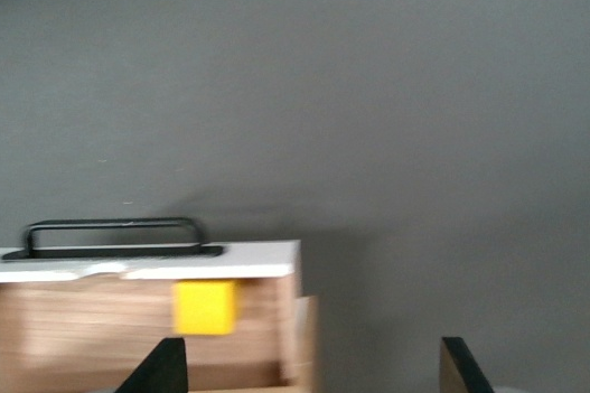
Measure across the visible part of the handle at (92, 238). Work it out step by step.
Real size: about 16.4 cm
Edge pixels: (22, 240), (204, 235)
Apparent size = sqrt((204 - 22)^2 + (240 - 235)^2) = 182 px
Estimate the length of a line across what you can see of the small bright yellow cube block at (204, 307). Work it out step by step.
Real size: about 5.5 cm
Edge pixels: (174, 307), (235, 307)
Apparent size = 235 - 174 = 61 px
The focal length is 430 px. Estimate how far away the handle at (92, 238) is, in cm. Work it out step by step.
Distance = focal length * real size / apparent size = 430 * 16.4 / 182 = 38.7 cm
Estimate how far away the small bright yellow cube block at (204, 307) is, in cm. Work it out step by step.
Distance = focal length * real size / apparent size = 430 * 5.5 / 61 = 38.8 cm
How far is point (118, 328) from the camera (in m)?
0.436
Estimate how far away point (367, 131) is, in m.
0.535
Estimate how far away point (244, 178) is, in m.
0.540
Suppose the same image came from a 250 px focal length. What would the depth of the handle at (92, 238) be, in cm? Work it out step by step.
Distance = focal length * real size / apparent size = 250 * 16.4 / 182 = 22.5 cm
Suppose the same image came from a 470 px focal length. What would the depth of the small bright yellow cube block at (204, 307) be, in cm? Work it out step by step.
Distance = focal length * real size / apparent size = 470 * 5.5 / 61 = 42.4 cm
